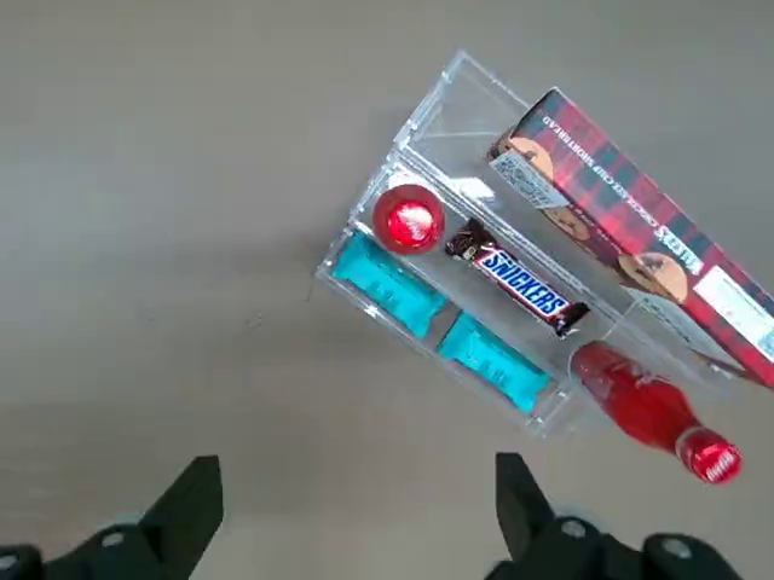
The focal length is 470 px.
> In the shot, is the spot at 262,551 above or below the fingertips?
Below.
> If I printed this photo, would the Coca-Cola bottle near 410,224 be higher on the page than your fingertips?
Yes.
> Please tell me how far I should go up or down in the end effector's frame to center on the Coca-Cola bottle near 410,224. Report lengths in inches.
up: 3.1
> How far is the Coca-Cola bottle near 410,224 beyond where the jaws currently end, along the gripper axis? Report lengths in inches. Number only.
4.4
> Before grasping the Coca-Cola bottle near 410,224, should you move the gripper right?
Yes.
